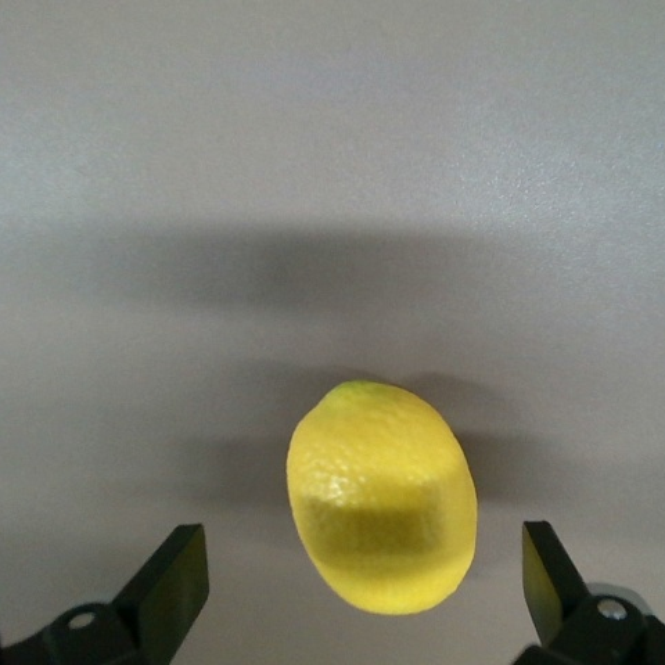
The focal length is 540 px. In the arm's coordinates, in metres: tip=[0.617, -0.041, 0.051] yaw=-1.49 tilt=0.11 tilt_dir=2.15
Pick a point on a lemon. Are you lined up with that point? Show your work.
Lemon: pixel (384, 502)
Going straight down, the gripper lands at: (365, 529)
Gap right in the picture ≈ 0.006 m
Gap up in the picture ≈ 0.013 m
Picture right, in the arm's axes = (cos(yaw), sin(yaw)) = (cos(-1.49), sin(-1.49)) = (0.081, -0.997)
Picture up, in the arm's axes = (-sin(yaw), cos(yaw)) = (0.997, 0.081)
Move = gap right × picture right + gap up × picture up = 0.006 × (0.081, -0.997) + 0.013 × (0.997, 0.081) = (0.013, -0.005) m
New position = tip + move = (0.617, -0.041) + (0.013, -0.005) = (0.630, -0.046) m
Length of the move = √(0.013² + (-0.005)²) = 0.014 m
Lined up (within 0.02 m)? 0.014 < 0.02, so yes
